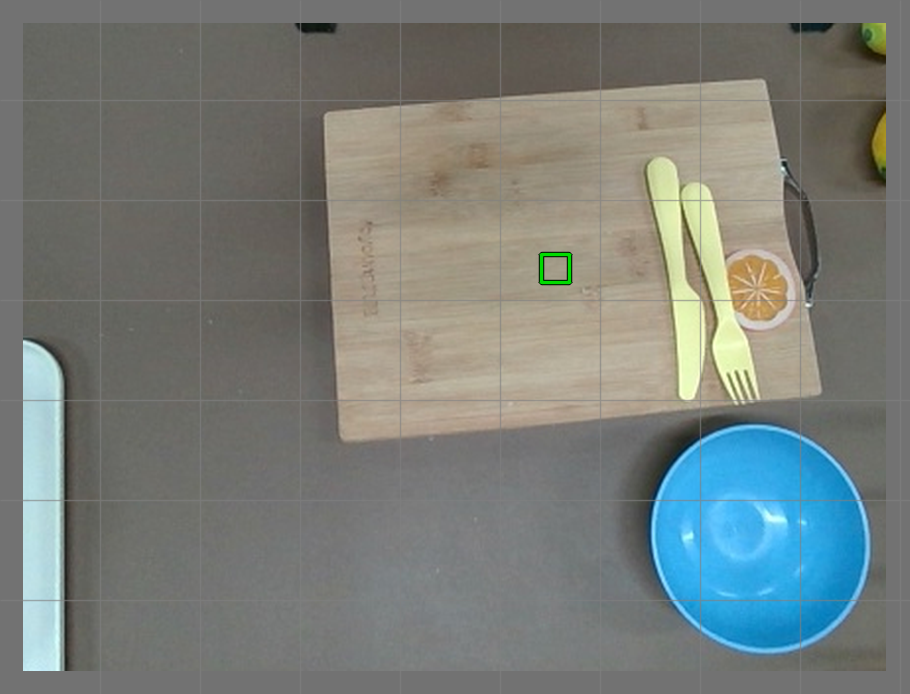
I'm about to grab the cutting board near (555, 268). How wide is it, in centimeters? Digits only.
32.3

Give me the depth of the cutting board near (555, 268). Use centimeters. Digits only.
53.7

